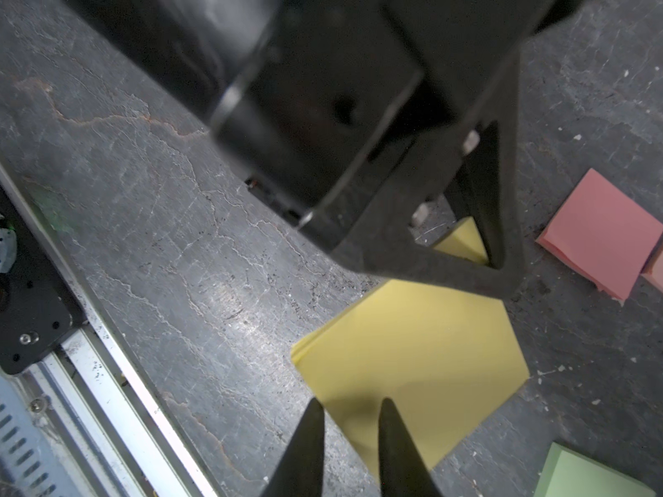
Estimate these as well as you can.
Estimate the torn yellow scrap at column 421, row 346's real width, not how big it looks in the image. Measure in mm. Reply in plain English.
Edge to edge, the torn yellow scrap at column 421, row 346 spans 76 mm.
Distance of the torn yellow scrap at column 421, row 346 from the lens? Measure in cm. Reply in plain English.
Seen from the camera, the torn yellow scrap at column 421, row 346 lies at a depth of 10.0 cm.
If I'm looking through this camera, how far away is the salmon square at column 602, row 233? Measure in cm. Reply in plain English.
Measured from the camera, the salmon square at column 602, row 233 is 23.5 cm away.
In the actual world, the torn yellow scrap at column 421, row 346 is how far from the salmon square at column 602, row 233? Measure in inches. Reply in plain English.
The distance from the torn yellow scrap at column 421, row 346 to the salmon square at column 602, row 233 is 9.1 in.
